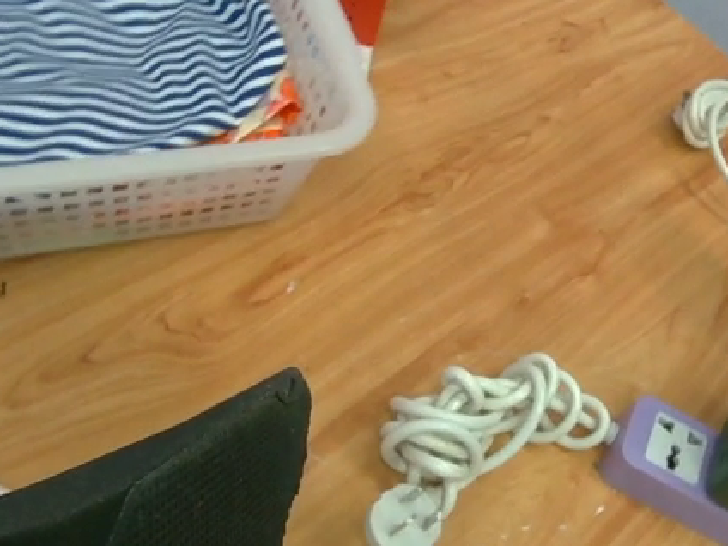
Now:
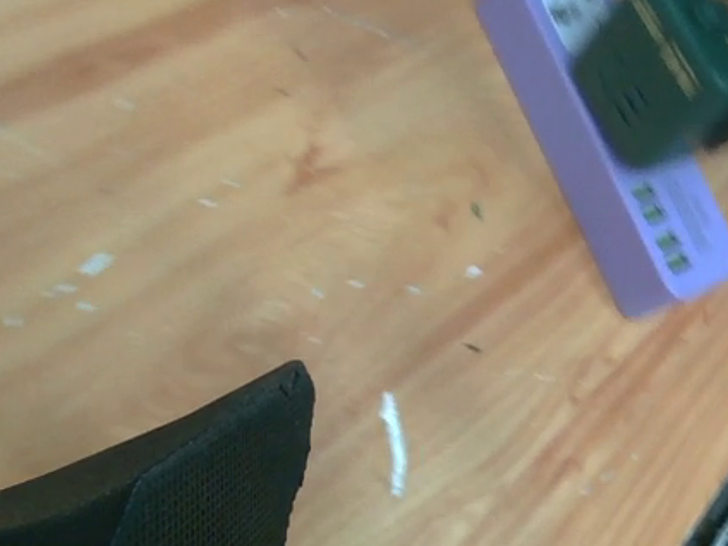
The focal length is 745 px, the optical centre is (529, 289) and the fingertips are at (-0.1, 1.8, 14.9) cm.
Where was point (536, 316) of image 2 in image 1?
[645, 537]
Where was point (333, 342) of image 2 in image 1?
out of view
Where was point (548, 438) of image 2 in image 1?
out of view
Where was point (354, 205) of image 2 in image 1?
[519, 476]
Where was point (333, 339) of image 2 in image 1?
out of view
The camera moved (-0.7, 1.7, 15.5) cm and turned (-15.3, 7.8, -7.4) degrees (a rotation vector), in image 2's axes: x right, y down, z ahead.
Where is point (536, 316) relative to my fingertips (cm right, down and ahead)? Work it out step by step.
In image 1: (645, 537)
Lens distortion: small, but the point shifts too little to triangulate reliably
Depth by eye ~ 29.2 cm
Right of the camera = (x - centre x) * depth / focal length = (536 - 529) * 29.2 / 745 = 0.3 cm
Down from the camera = (y - centre y) * depth / focal length = (316 - 289) * 29.2 / 745 = 1.1 cm
Offset = (right, down, depth) - fingertips = (0.3, 1.1, 29.2) - (-0.1, 1.8, 14.9) = (0.4, -0.7, 14.3) cm
Is that point where the fingertips would close? no
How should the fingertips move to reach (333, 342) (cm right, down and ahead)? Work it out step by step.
In image 1: out of view, so can't triangulate
Depth by eye ~ 24.8 cm
Right of the camera = (x - centre x) * depth / focal length = (333 - 529) * 24.8 / 745 = -6.5 cm
Down from the camera = (y - centre y) * depth / focal length = (342 - 289) * 24.8 / 745 = 1.8 cm
Offset = (right, down, depth) - fingertips = (-6.5, 1.8, 24.8) - (-0.1, 1.8, 14.9) = (-6.4, 0.0, 9.9) cm
Is that point where the fingertips would close? no
